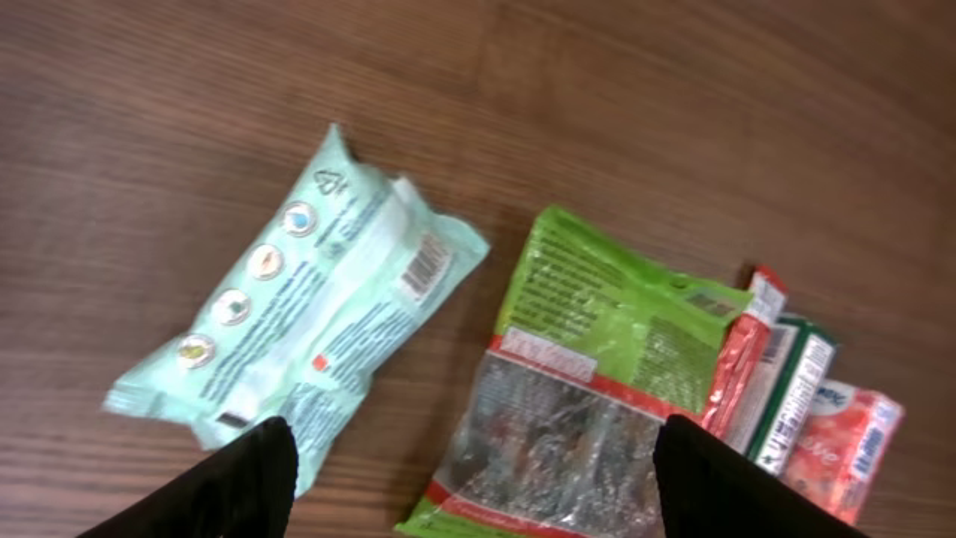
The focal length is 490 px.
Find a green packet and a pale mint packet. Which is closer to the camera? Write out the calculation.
Green packet: at (599, 363), depth ≈ 23.5 cm
Pale mint packet: at (356, 260), depth ≈ 17.4 cm
Depths: 17.4 < 23.5
Closer to the camera: pale mint packet
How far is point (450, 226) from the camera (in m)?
0.210
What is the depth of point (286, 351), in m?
0.173
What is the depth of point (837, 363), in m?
0.325
